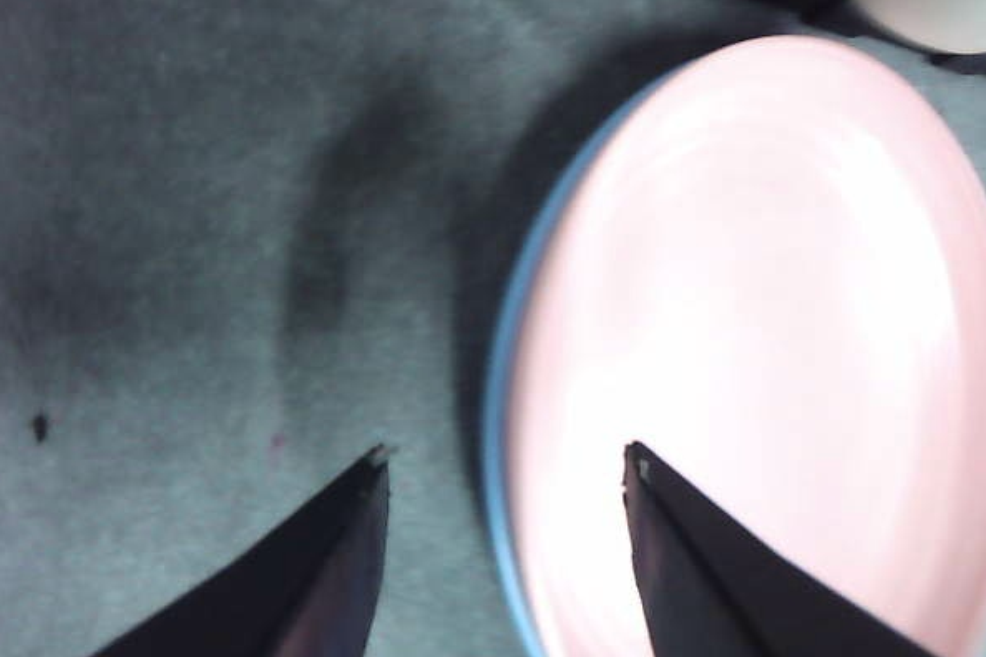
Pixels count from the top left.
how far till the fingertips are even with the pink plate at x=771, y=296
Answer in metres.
It's 0.111 metres.

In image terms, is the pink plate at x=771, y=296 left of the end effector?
No.

